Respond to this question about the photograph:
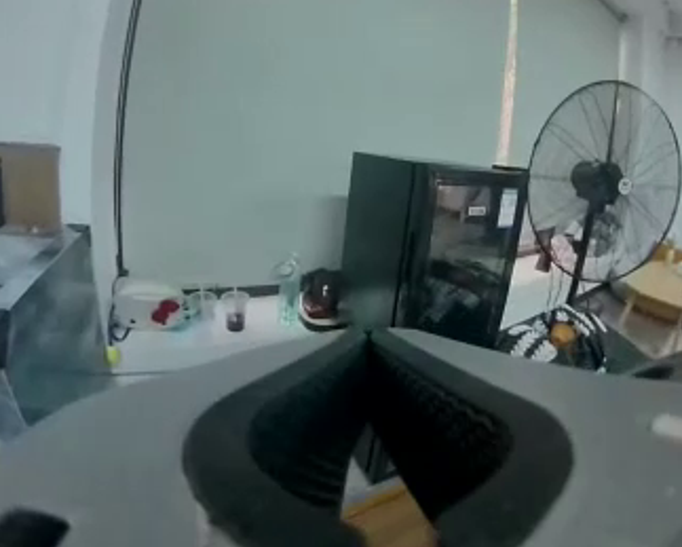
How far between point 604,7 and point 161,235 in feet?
11.86

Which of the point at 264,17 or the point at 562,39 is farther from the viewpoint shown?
the point at 562,39

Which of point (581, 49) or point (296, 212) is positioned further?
point (581, 49)

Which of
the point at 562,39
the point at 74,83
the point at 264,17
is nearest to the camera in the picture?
the point at 74,83

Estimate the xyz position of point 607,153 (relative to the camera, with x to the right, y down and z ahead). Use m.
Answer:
(1.034, -0.399, 0.934)

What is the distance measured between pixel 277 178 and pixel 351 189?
1.034 ft

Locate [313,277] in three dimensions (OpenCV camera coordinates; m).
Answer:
(-0.109, 0.018, 1.293)

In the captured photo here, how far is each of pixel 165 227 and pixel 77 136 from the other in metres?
0.45

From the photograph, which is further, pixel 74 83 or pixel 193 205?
pixel 193 205

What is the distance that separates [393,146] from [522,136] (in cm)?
95.8

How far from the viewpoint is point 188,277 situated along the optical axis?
1.19 metres

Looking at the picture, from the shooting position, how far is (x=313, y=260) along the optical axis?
1362 millimetres

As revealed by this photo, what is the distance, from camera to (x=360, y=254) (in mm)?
1000

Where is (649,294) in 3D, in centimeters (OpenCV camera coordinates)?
(172.4, 24.9, 141.3)

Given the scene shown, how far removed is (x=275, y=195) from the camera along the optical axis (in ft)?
3.87

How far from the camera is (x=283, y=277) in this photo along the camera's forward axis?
115.4cm

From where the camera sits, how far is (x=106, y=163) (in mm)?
839

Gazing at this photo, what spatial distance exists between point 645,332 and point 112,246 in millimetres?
2682

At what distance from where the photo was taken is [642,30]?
5.240ft

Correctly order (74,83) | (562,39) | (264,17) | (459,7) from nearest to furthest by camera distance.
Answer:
(74,83), (264,17), (459,7), (562,39)

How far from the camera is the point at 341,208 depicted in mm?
1308

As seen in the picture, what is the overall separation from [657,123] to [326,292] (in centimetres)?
144.5

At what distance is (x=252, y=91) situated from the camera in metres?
0.98
